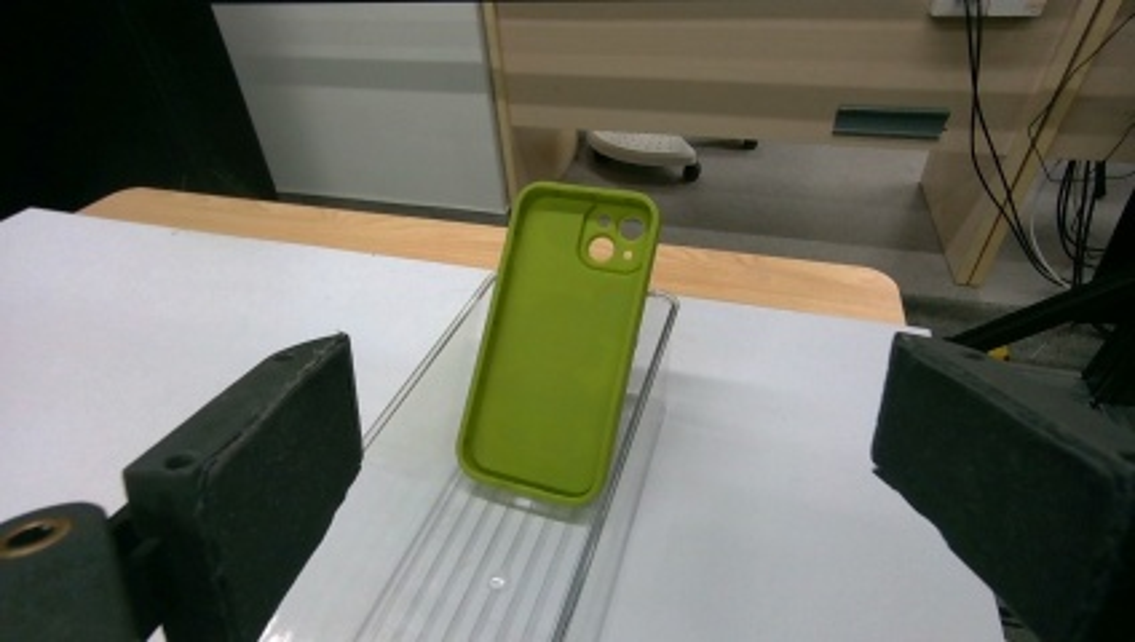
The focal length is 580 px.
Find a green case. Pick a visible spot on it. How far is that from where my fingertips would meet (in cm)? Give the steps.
Where the fingertips would meet: at (611, 354), depth ≈ 11.2 cm
Green case: at (576, 260), depth ≈ 29.9 cm
Ahead = object depth - fingertip depth = 29.9 - 11.2 = 18.7 cm
Right of the fingertips ≈ -0.3 cm
Down from the fingertips ≈ -3.7 cm
Straight-line distance = sqrt(ahead^2 + right^2 + down^2) = sqrt(18.7^2 + (-0.3)^2 + (-3.7)^2) = 19.1 cm
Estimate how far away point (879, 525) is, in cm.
25.8
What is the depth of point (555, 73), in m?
1.410
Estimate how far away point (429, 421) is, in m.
0.325
